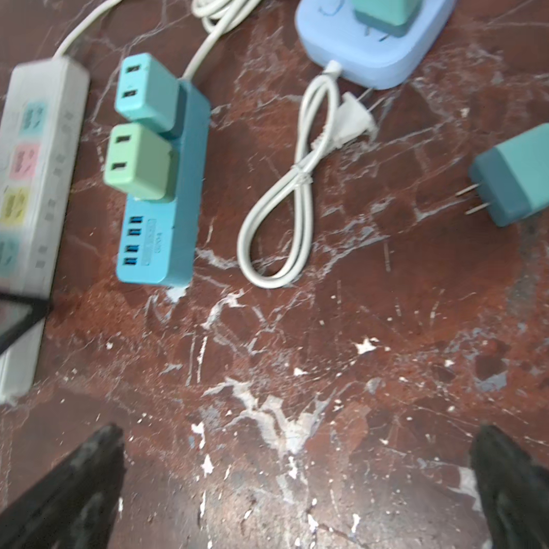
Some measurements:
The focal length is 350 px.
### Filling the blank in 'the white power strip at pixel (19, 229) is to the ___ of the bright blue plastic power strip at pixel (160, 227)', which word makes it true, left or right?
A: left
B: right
A

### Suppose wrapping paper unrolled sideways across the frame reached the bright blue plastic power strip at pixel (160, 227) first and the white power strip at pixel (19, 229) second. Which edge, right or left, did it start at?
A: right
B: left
A

